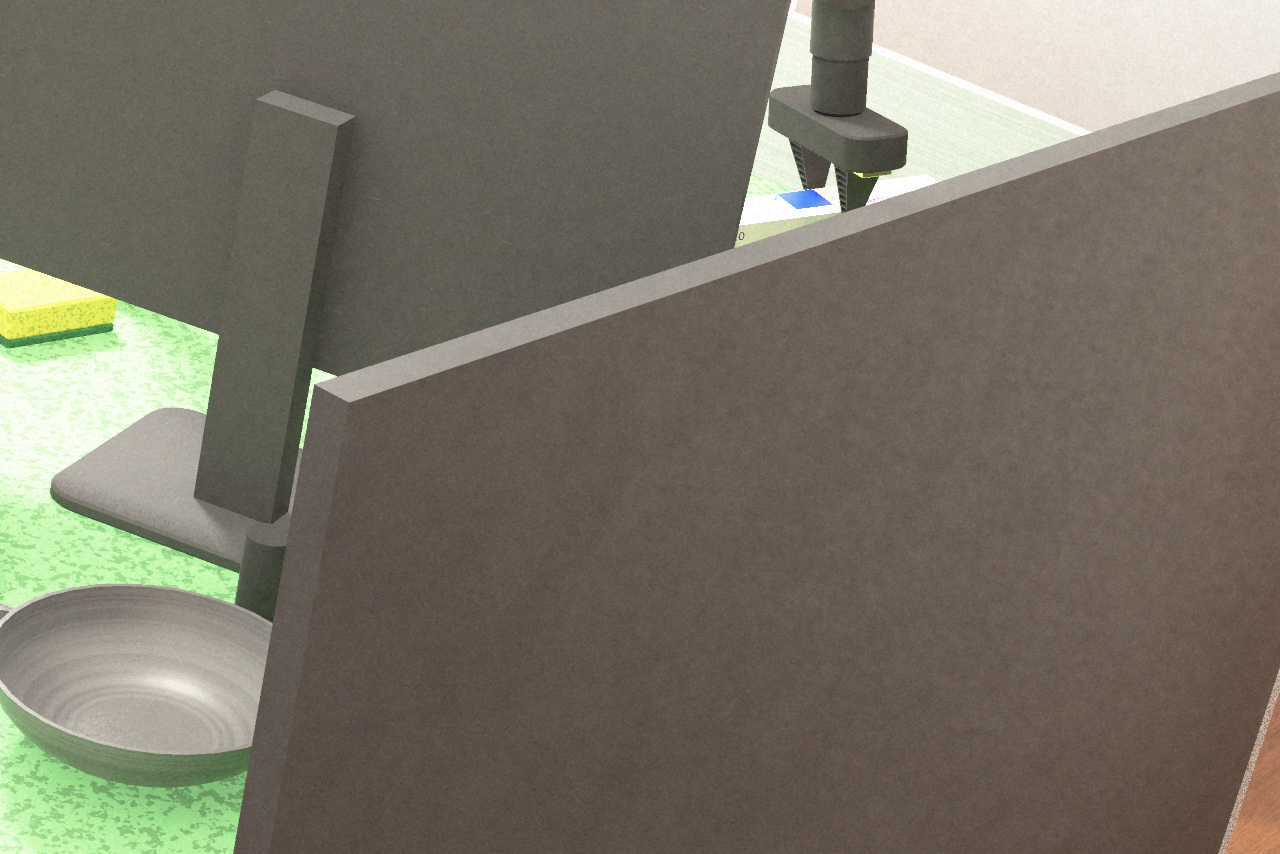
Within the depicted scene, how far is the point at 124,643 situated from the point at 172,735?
0.251ft

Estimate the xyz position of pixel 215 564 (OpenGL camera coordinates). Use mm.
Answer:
(-262, -85, -1878)

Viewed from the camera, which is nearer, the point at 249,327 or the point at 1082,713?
the point at 249,327

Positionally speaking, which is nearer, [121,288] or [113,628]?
[113,628]

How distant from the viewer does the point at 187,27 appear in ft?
6.08

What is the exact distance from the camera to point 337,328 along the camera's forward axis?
6.187ft

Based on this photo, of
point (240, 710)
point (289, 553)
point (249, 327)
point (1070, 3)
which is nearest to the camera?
point (289, 553)

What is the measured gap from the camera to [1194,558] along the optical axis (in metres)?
2.25

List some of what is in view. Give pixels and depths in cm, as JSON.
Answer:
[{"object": "monitor", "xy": [353, 194], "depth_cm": 185.1}, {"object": "cylinder", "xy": [261, 569], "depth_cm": 178.3}]

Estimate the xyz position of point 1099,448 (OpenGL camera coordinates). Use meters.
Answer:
(0.302, -0.014, -2.004)

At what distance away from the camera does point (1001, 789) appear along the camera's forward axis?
2115 millimetres

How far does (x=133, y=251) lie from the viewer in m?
1.92

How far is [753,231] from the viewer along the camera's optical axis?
2188 mm

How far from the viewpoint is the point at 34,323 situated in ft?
6.90

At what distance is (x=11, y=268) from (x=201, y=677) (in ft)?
1.95

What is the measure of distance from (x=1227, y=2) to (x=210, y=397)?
1.34 metres

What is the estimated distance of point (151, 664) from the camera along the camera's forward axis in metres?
1.73

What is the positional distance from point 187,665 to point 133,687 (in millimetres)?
34
